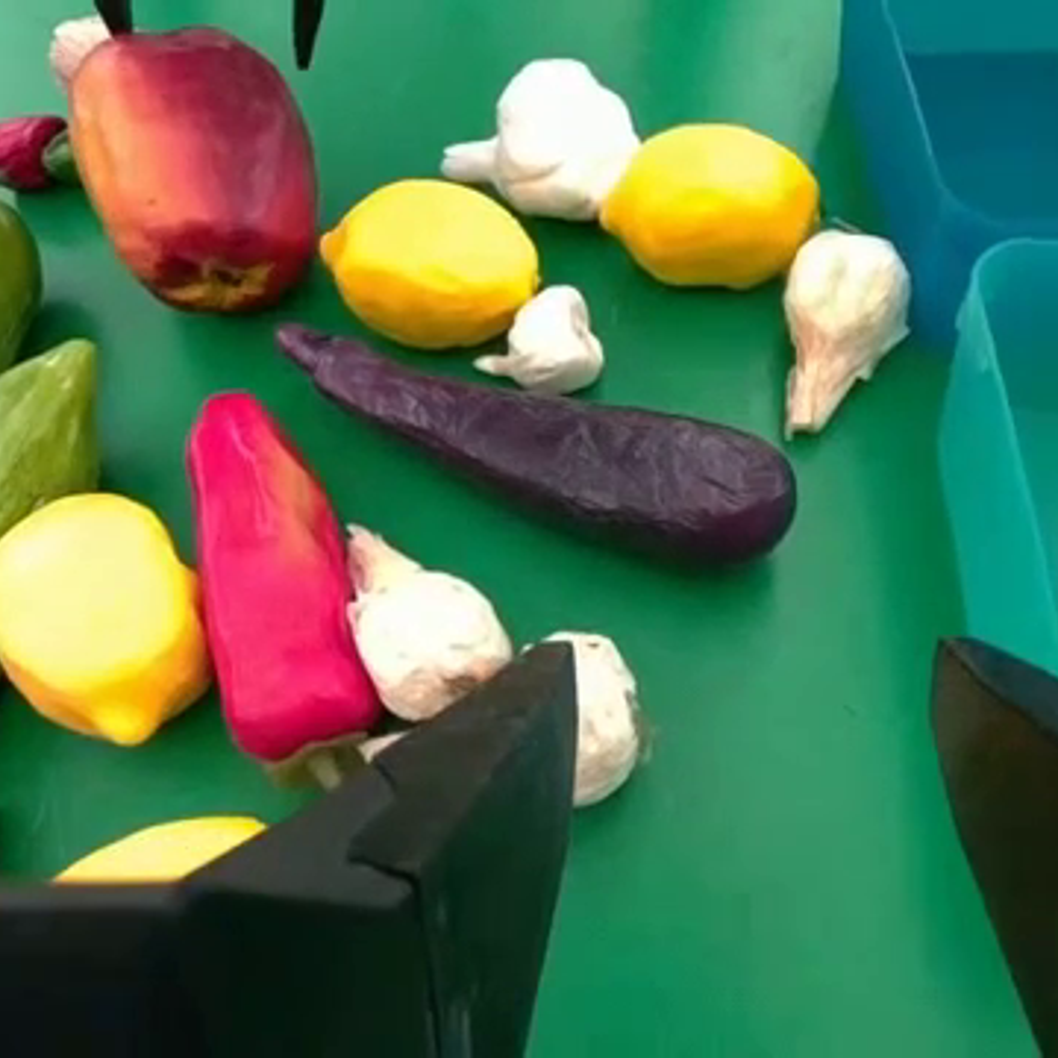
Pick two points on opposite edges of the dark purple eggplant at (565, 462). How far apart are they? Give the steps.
Actual size ≈ 13.6 cm
Endpoints: (349, 412), (792, 516)
Size in pixels = √((792 - 349)² + (516 - 412)²) = 455 px
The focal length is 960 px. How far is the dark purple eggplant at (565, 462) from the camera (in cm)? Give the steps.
Depth = focal length · actual size / size in pixels = 960 · 13.6 / 455 = 28.7 cm
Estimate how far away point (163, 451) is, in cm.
30.2
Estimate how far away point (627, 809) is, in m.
0.24
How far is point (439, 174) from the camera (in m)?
0.37
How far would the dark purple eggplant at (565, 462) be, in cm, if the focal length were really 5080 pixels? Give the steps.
Depth = focal length · actual size / size in pixels = 5080 · 13.6 / 455 = 151.8 cm
